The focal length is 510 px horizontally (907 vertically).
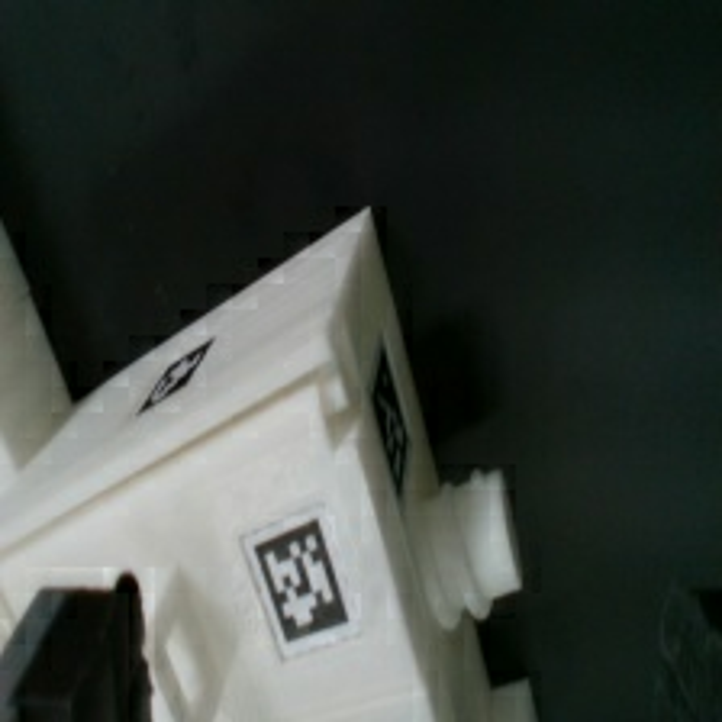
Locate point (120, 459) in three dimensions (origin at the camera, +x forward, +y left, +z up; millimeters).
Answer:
(141, 68, -16)

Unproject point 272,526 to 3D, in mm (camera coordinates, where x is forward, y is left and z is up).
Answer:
(133, 25, -25)

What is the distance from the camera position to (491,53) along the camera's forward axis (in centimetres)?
15.0

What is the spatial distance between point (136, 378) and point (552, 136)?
0.481 feet

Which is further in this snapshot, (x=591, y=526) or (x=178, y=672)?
(x=591, y=526)

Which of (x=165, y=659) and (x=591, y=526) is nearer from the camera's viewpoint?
(x=165, y=659)

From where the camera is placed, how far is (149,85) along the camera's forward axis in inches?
6.76

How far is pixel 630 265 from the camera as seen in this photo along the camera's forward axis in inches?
6.16

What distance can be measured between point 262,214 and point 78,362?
3.52 inches

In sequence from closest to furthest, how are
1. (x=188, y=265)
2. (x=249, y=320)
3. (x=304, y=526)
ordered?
(x=304, y=526), (x=249, y=320), (x=188, y=265)

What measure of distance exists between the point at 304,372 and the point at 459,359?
71mm

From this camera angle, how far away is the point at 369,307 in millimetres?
150

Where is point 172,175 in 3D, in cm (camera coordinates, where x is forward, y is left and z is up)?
(17.8, 6.8, 3.5)

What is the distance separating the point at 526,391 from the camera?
173 mm

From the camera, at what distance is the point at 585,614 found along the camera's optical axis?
0.622ft

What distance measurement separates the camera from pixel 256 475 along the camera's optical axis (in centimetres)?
13.0

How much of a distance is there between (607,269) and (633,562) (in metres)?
0.064

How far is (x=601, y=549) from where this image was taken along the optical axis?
0.597ft

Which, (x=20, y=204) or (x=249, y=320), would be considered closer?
(x=249, y=320)

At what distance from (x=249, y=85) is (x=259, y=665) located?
0.333 ft

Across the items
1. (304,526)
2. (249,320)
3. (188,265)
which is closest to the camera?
(304,526)

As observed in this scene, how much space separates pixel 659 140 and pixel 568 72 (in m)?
0.028

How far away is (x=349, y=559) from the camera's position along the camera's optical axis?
0.428 ft
